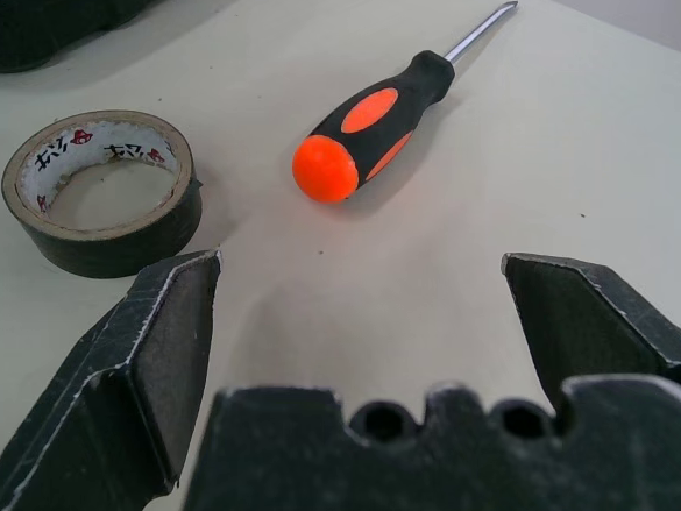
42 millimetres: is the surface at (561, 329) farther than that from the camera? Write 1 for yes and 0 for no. 1
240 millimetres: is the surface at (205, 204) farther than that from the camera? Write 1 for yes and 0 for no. 0
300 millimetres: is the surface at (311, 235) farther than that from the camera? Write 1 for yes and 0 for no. 0
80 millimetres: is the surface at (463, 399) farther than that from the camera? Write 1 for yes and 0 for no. 0
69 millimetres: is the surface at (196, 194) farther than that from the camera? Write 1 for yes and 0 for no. 1
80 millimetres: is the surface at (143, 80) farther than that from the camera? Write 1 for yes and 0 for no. 1
